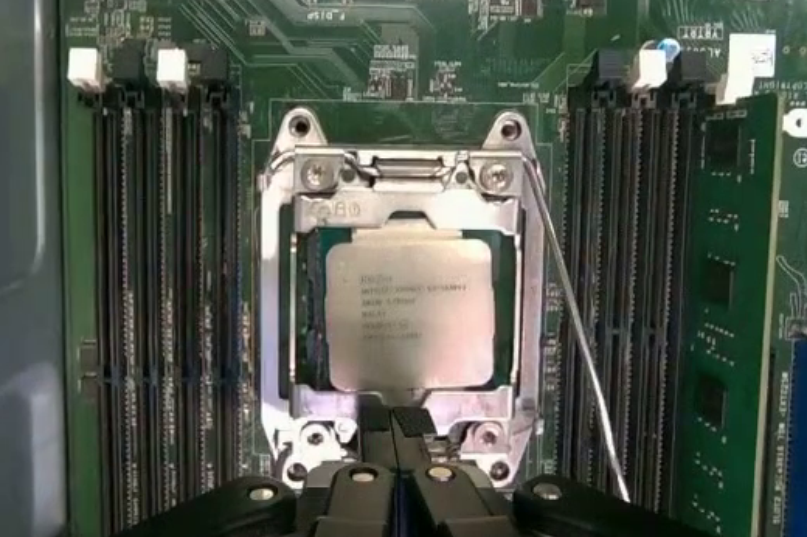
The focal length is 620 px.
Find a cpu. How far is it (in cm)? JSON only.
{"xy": [412, 314], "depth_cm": 16.0}
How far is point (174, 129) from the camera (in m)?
0.159
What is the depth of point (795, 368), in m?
0.173
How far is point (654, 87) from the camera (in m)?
0.152
